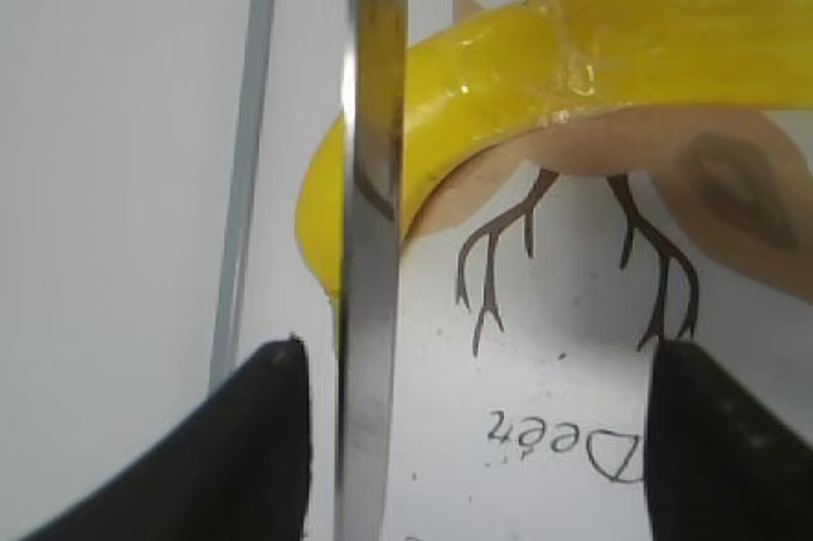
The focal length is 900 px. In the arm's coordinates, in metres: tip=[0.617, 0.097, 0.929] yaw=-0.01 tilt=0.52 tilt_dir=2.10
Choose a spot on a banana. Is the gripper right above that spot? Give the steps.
Banana: pixel (595, 50)
Going straight down, the gripper lands at: (608, 328)
Gap right in the picture ~ 0.001 m
Gap up in the picture ~ 0.072 m
Picture right, in the arm's axes = (cos(yaw), sin(yaw)) = (cos(-0.01), sin(-0.01)) = (1.000, -0.010)
Picture up, in the arm's axes = (-sin(yaw), cos(yaw)) = (0.010, 1.000)
Move = gap right * picture right + gap up * picture up = 0.001 * (1.000, -0.010) + 0.072 * (0.010, 1.000) = (0.002, 0.072) m
Goal = tip + move = (0.617, 0.097) + (0.002, 0.072) = (0.619, 0.169) m
Distance to move = sqrt(0.002**2 + 0.072**2) = 0.072 m
Lined up (within 0.02 m)? 0.072 >= 0.02, so no
